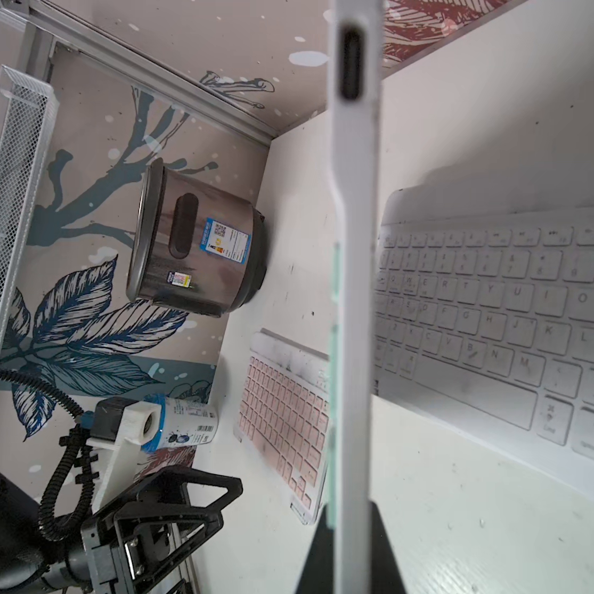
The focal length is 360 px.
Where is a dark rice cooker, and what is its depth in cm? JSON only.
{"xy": [197, 269], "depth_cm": 51.2}
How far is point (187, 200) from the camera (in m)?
0.482
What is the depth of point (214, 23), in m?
0.461
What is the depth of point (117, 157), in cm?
61.6
